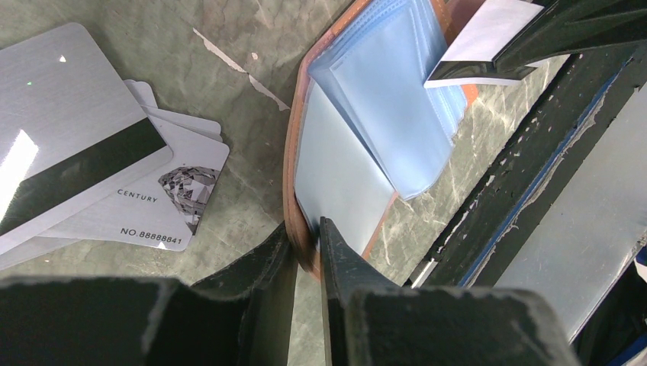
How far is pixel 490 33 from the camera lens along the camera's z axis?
0.168 meters

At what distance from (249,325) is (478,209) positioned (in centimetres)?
25.9

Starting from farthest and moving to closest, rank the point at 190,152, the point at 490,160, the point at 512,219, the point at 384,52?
the point at 512,219
the point at 490,160
the point at 384,52
the point at 190,152

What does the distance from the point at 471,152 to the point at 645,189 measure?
0.435 metres

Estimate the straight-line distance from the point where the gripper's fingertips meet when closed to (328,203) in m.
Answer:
0.018

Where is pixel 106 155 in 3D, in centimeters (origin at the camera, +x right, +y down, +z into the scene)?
(-8.0, -1.1, 12.1)

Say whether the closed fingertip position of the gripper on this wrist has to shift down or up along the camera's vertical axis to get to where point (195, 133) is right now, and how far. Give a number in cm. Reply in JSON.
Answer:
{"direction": "up", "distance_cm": 3.9}

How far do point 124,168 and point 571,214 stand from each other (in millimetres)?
434

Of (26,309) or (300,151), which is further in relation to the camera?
(300,151)

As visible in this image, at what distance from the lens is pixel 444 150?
0.686 feet

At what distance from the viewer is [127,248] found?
0.143 m

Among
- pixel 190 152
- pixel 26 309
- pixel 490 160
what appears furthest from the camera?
pixel 490 160

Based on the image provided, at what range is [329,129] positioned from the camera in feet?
0.517

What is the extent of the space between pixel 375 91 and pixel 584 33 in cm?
10.9

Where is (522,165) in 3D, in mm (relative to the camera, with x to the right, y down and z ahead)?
(169, -17, 277)

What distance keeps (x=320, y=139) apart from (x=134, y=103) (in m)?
0.076

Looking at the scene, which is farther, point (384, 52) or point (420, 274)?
point (420, 274)

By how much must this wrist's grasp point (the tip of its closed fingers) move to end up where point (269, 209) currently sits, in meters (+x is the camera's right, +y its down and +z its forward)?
(-0.021, -0.005, 0.022)

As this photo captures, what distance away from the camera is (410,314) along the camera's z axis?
0.103 feet

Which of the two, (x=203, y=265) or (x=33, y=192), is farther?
(x=203, y=265)

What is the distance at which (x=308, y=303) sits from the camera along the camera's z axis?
0.214 m

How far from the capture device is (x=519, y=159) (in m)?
0.274

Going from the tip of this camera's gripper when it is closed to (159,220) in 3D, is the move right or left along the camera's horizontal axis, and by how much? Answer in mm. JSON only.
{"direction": "left", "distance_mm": 64}

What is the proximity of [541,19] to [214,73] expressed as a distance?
0.511 ft

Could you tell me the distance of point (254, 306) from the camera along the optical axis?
5.6 cm

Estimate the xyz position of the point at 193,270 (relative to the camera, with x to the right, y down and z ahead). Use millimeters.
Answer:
(-64, 42, 163)

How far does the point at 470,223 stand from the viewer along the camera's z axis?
0.272 meters
